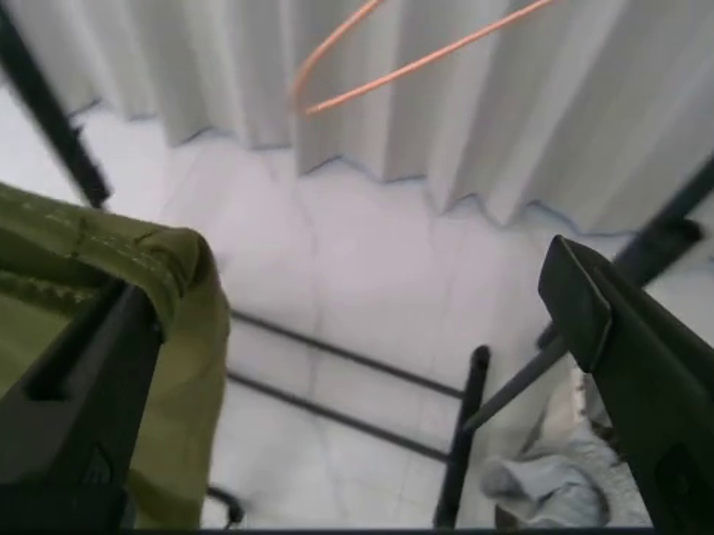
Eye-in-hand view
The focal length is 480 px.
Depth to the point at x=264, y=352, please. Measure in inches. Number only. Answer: 43.7
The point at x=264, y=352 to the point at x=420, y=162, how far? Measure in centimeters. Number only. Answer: 67.5
